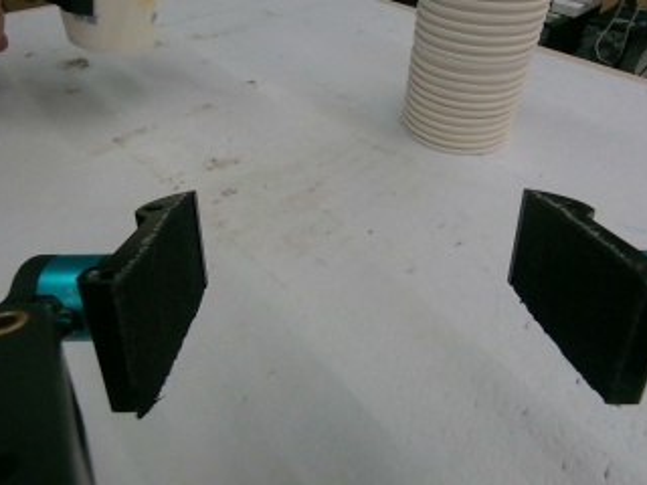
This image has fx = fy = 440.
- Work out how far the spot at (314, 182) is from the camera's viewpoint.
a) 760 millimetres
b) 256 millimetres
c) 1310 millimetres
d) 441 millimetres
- b
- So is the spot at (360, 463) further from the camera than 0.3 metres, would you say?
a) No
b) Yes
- a
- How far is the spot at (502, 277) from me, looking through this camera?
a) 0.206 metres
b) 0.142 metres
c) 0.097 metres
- a
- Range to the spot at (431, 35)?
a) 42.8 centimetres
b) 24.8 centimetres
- b
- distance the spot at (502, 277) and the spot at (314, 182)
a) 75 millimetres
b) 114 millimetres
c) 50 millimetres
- b
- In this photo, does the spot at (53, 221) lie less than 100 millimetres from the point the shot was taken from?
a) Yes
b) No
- b
